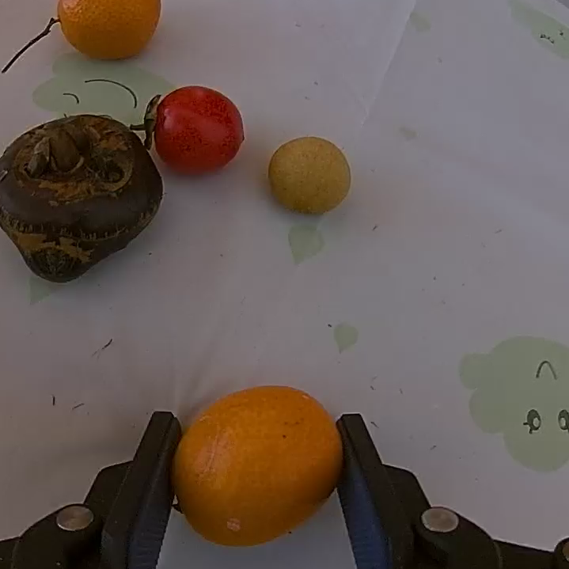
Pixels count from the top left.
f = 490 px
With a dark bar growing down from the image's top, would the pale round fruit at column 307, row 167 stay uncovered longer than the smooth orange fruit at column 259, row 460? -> no
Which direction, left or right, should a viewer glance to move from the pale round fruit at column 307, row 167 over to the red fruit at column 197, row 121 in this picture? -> left
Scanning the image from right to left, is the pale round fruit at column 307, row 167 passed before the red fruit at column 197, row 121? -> yes
